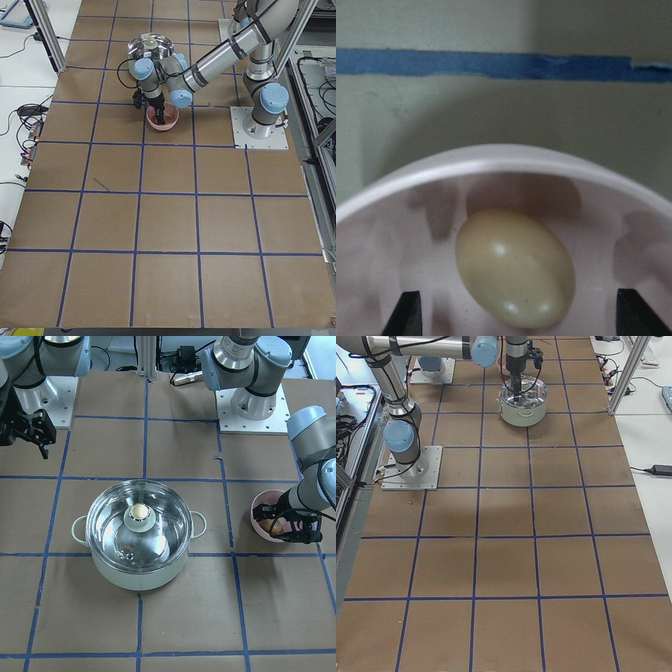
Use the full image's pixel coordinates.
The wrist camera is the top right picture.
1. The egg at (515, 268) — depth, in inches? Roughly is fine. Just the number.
5
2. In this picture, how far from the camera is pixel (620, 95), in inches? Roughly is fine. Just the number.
6
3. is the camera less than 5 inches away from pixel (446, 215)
No.
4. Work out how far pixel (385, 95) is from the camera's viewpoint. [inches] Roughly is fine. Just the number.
6
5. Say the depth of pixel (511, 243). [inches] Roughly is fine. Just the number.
5
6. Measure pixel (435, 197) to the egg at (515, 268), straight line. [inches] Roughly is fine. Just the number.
2
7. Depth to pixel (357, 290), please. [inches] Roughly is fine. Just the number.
6
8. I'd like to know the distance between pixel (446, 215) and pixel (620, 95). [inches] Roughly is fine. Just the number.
4
